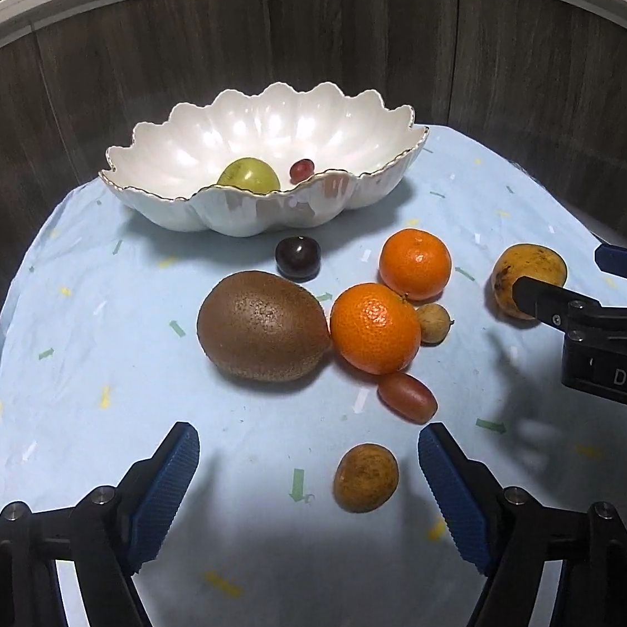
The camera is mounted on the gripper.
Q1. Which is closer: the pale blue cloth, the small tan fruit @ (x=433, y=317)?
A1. pale blue cloth

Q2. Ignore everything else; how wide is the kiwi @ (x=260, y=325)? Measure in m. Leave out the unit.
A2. 0.06

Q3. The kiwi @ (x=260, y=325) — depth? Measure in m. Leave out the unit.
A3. 0.14

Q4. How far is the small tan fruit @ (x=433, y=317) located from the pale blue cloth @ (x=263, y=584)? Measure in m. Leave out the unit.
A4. 0.15

